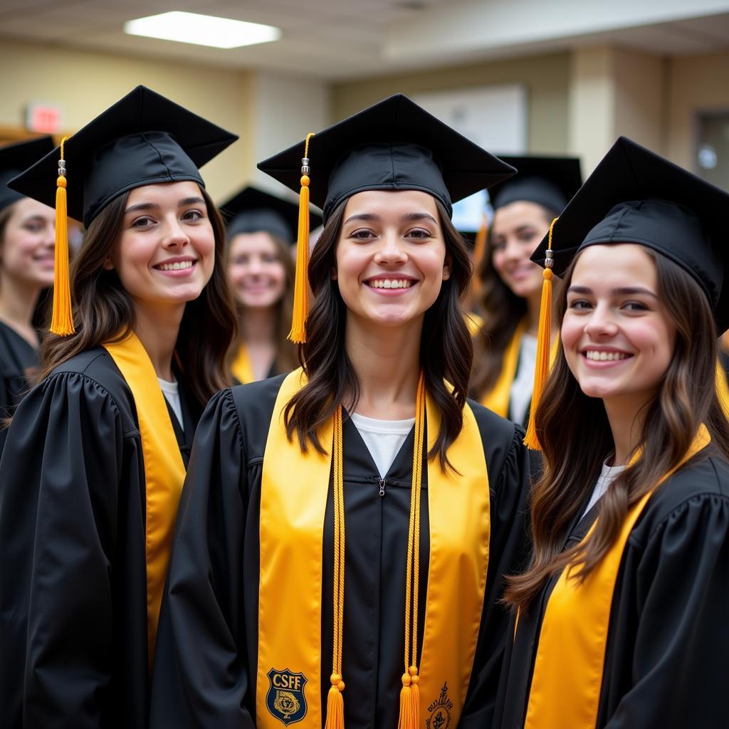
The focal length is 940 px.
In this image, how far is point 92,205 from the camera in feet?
8.42

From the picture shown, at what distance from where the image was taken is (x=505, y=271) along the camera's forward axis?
4.03 metres

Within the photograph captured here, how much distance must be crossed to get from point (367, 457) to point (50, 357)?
2.98ft

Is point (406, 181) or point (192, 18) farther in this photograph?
point (192, 18)

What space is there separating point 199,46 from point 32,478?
802cm

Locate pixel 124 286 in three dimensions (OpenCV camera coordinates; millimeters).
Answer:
(-664, -215, 2600)

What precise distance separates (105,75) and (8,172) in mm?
6582

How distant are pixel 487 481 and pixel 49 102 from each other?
27.7 ft

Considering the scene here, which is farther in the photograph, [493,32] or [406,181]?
[493,32]

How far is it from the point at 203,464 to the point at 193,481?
0.04 metres

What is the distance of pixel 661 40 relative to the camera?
812 centimetres

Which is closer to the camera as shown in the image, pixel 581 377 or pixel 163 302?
pixel 581 377

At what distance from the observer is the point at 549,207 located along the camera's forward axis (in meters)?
3.98

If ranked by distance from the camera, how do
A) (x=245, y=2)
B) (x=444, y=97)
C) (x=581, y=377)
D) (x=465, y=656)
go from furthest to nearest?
(x=444, y=97), (x=245, y=2), (x=465, y=656), (x=581, y=377)

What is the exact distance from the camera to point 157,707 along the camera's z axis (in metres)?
2.15

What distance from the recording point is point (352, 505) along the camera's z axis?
85.4 inches

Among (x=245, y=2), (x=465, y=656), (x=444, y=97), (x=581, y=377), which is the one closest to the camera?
(x=581, y=377)

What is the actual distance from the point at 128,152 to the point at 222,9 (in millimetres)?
5875

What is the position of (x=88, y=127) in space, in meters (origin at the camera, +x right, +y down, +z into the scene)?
(-0.73, -0.63, 2.49)

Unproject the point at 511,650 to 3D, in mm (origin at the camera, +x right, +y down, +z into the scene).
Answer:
(326, 634, 2086)

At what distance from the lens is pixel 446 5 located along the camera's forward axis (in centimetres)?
840

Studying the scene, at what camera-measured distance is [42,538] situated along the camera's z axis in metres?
2.17

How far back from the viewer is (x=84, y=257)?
2.52m
